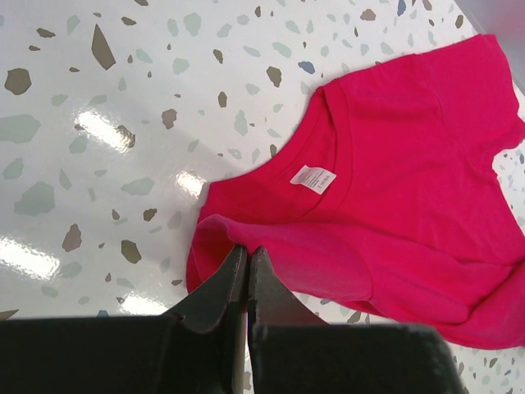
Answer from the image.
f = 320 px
Input: Should someone behind the camera, looking the same way, grab the red cloth @ (x=413, y=237) with their left or right hand to avoid reaching across their body?
Output: right
Input: Cutting the print down the middle and keeping only the right piece, would you still have most of the red cloth @ (x=413, y=237)?
Output: yes
